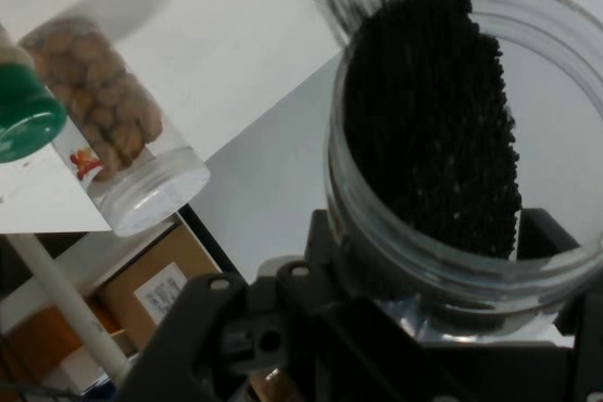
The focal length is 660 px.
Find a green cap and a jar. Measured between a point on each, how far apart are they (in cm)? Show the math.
Green cap: at (22, 115), depth ≈ 24.7 cm
Jar: at (133, 164), depth ≈ 36.5 cm
Gap across the image ≈ 2.0 cm
Depth gap = 36.5 - 24.7 = 11.8 cm
Distance = √(gap across the image² + depth gap²) = √(2.0² + 11.8²) = 12.0 cm
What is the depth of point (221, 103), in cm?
66.9
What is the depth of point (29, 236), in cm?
114.6
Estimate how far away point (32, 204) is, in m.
0.574
